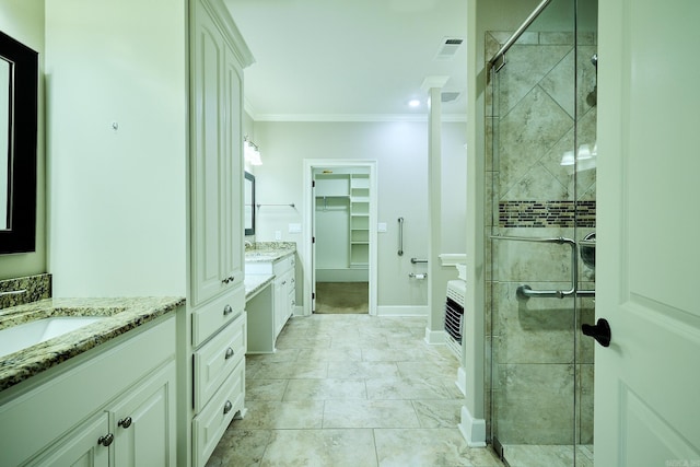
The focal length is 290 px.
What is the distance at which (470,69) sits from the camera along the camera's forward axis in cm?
163

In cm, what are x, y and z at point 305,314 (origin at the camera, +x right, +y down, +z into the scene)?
(-61, 112, 405)

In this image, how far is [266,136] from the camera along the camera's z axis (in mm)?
4016

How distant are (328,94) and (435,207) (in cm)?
179

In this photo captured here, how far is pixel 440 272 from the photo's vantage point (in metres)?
3.04

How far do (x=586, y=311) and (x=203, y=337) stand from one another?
1.79 metres

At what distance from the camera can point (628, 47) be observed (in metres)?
0.73

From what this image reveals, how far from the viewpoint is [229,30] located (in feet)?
5.04

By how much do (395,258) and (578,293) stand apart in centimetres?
265

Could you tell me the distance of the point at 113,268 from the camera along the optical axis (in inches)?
47.7

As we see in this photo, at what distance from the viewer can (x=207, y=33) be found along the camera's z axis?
1.33 metres

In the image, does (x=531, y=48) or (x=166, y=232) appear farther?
(x=531, y=48)

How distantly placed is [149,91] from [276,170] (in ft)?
9.41

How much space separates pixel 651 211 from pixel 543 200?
3.29ft

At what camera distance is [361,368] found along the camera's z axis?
99.6 inches

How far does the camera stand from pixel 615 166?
773 mm

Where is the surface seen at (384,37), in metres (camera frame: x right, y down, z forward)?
(0.28, -1.59, 2.38)

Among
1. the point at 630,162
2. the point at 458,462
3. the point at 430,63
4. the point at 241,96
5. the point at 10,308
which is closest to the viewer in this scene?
the point at 630,162

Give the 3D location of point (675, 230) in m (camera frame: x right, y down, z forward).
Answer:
(0.68, -0.01, 0.61)

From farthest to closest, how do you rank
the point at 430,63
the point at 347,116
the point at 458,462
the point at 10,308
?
the point at 347,116 → the point at 430,63 → the point at 458,462 → the point at 10,308

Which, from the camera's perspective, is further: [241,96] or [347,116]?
[347,116]

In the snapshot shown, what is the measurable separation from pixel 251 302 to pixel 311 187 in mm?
1833

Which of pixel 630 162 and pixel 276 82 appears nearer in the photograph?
pixel 630 162
